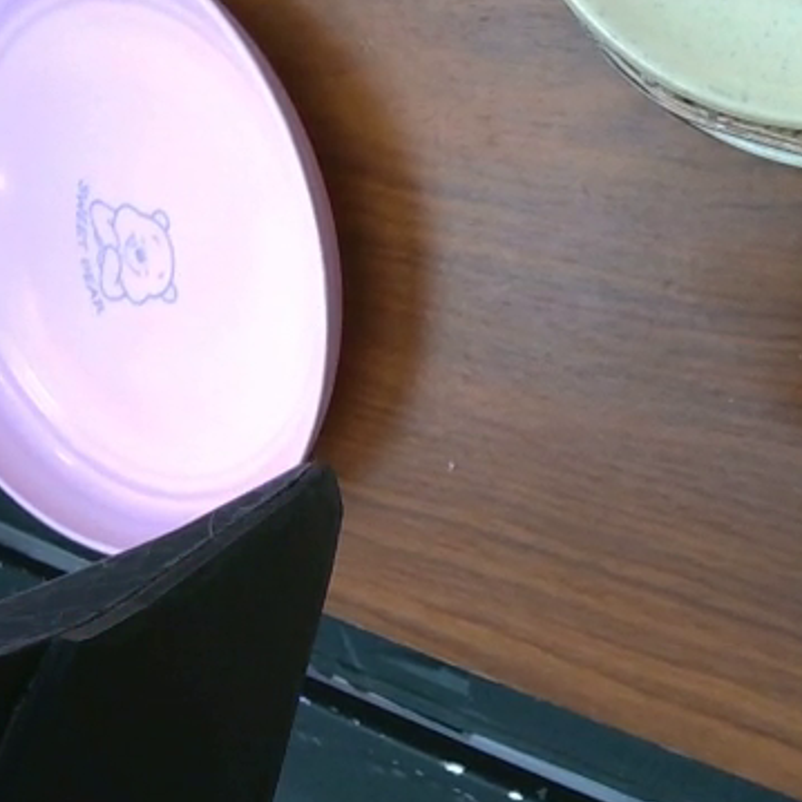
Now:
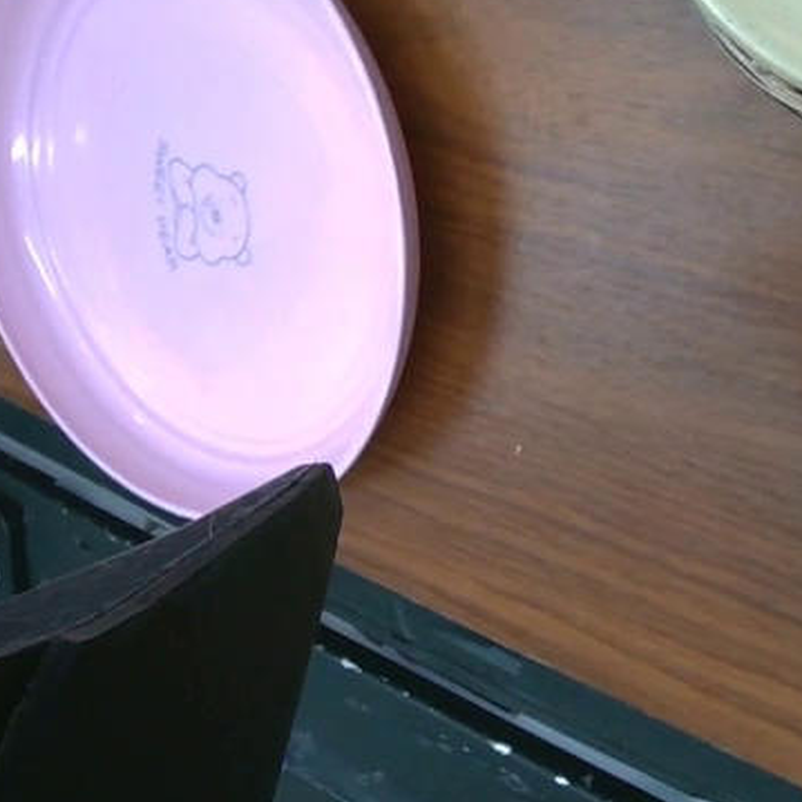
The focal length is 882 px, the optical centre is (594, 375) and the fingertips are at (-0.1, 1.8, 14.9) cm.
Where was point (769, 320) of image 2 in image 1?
[682, 322]
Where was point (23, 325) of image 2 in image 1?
out of view
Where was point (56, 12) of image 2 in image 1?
out of view
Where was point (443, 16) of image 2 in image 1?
[353, 49]
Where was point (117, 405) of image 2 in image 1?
[45, 448]
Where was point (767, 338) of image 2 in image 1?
[681, 340]
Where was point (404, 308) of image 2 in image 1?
[327, 333]
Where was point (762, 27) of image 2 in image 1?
[646, 42]
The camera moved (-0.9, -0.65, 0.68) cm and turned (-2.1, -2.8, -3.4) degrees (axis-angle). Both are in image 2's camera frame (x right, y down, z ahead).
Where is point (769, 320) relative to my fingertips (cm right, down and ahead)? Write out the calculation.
Match in image 1: (682, 322)
Lens distortion: small
Corrected for the turn = (682, 322) rotated by (2.1, 2.8, 3.4) degrees = (730, 296)
Disparity in x = 730 - 769 = -39 px
Pixels from centre = 730 - 594 = 136 px
Depth = (focal length * move right - pixels from centre * move ahead) / disparity = (882 * (-0.9) - 136 * 0.68) / (-39) = (-793.8 - 92.48) / (-39) = -886.28 / (-39) = 22.7 cm
Right of the camera = (x - centre x) * depth / focal length = (769 - 594) * 22.7 / 882 = 4.5 cm
Down from the camera = (y - centre y) * depth / focal length = (320 - 375) * 22.7 / 882 = -1.4 cm
Offset = (right, down, depth) - fingertips = (4.5, -1.4, 22.7) - (-0.1, 1.8, 14.9) = (4.6, -3.2, 7.8) cm
Between the fingers? no
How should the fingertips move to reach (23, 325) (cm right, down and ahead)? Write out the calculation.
Match in image 1: out of view, so can't triangulate
Estimated depth ~ 31.8 cm
Right of the camera ~ -20.9 cm
Down from the camera ~ -1.9 cm
Offset = (right, down, depth) - fingertips = (-20.9, -1.9, 31.8) - (-0.1, 1.8, 14.9) = (-20.8, -3.7, 16.9) cm
Between the fingers? no
